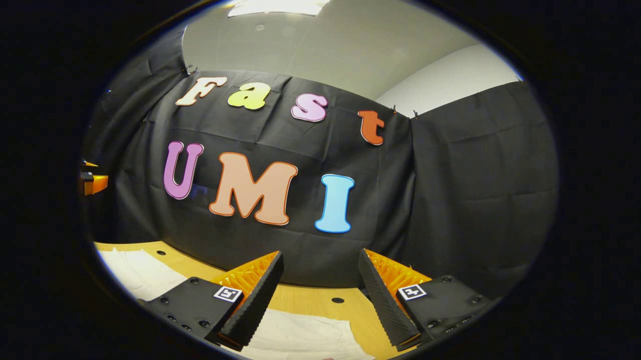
Query: Tell me how far into the scene the spot at pixel x=251, y=146 sits, measured from the camera. I need it in centimetres.
Result: Around 72.4 centimetres.
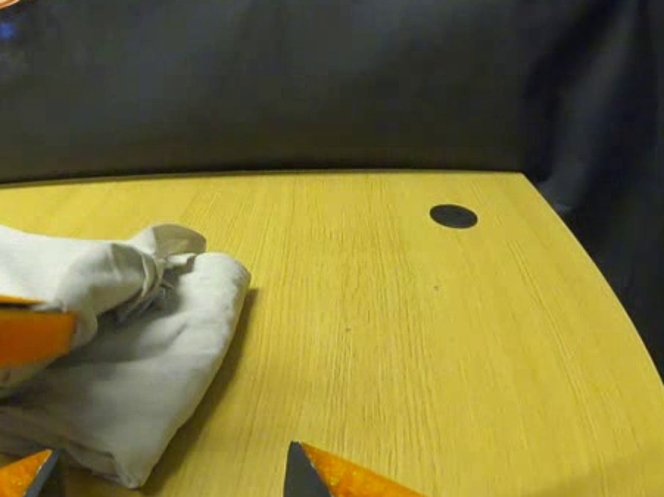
Query: Tell me how far into the scene the spot at pixel x=212, y=337 sits, measured from the camera. I need it in centimetres.
Result: Around 31.7 centimetres.
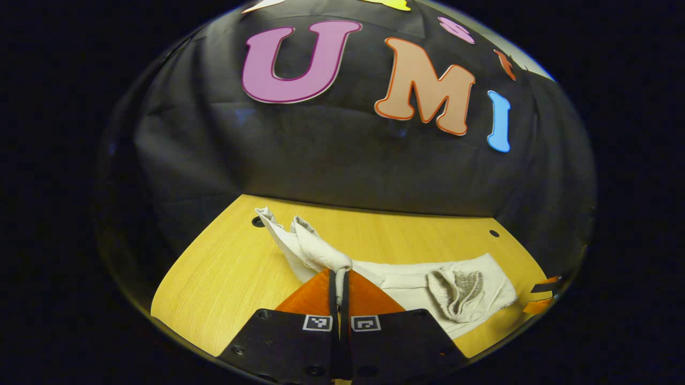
Query: Tell me how far into the scene the spot at pixel x=424, y=93 sits, measured from the camera. I need it in centimetres.
Result: Around 33.4 centimetres.
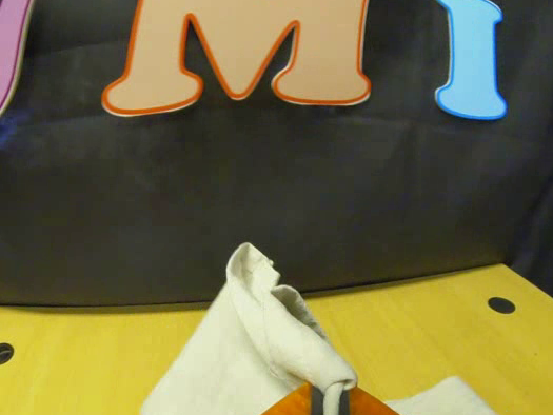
Query: Tell me how far into the scene the spot at pixel x=414, y=41 sits, measured from the camera. I need it in centimetres.
Result: Around 39.6 centimetres.
